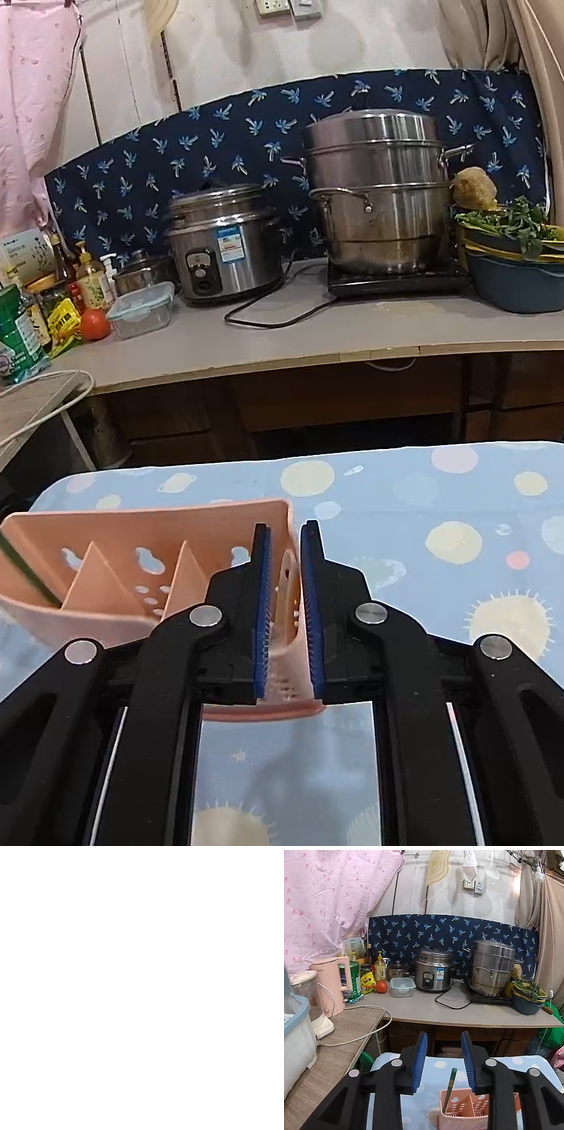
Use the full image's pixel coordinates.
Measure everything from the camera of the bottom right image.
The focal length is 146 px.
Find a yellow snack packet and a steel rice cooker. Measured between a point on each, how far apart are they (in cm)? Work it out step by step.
Yellow snack packet: at (368, 982), depth ≈ 86.2 cm
Steel rice cooker: at (433, 973), depth ≈ 86.9 cm
Offset across the image ≈ 43.6 cm
Depth offset = 86.9 − 86.2 = 0.7 cm
Straight-line distance = √(offset across the image² + depth offset²) = √(43.6² + 0.7²) = 43.6 cm
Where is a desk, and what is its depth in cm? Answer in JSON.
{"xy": [433, 1009], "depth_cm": 75.2}
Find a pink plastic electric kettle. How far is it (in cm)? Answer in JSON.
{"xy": [331, 982], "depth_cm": 47.7}
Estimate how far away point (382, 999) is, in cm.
78.1
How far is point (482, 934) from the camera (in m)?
1.04
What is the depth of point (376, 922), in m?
0.99
